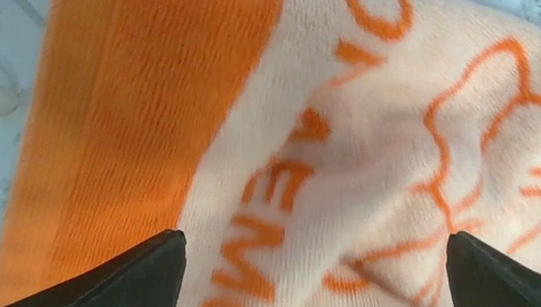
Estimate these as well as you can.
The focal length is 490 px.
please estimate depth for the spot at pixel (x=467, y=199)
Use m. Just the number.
0.185
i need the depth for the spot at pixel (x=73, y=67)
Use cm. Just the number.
14.5
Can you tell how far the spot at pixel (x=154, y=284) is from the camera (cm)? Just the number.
12.7
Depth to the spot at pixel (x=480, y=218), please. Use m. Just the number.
0.208
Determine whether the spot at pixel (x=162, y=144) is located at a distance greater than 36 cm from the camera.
nope
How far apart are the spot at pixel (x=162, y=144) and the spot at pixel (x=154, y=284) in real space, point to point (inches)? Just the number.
2.0
